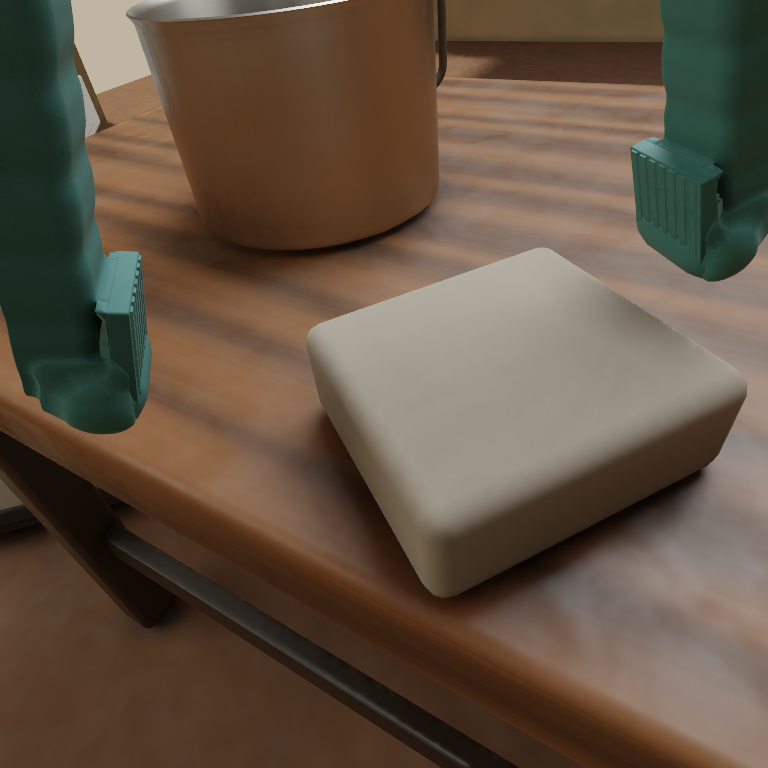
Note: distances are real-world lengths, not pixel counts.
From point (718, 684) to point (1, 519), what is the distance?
1.027 meters

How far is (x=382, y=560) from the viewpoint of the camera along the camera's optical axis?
186 mm

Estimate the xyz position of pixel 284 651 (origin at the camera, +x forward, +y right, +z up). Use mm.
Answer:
(542, -99, -266)

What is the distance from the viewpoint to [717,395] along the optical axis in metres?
0.169

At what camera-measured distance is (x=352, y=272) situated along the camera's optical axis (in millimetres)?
328

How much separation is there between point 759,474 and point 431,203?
0.270 m

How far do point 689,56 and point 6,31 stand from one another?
17.6cm

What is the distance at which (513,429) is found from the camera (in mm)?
164

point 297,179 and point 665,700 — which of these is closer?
point 665,700

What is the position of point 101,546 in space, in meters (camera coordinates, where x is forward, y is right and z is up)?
(0.674, -0.349, -0.201)

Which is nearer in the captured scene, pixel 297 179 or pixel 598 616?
pixel 598 616

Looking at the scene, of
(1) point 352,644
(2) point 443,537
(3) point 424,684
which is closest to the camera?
(2) point 443,537

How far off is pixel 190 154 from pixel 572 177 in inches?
10.35

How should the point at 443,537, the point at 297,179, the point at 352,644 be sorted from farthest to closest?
the point at 352,644 → the point at 297,179 → the point at 443,537

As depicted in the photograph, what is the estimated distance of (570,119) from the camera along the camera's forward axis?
485 mm

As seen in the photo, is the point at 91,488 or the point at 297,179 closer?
the point at 297,179

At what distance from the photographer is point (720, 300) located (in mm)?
272

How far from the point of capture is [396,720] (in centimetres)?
48.7

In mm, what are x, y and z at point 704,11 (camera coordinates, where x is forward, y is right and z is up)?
(148, 87, 101)

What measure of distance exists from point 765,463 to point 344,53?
26.8 cm

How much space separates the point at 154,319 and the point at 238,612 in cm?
38.5

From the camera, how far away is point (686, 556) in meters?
0.176

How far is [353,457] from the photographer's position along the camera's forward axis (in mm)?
206
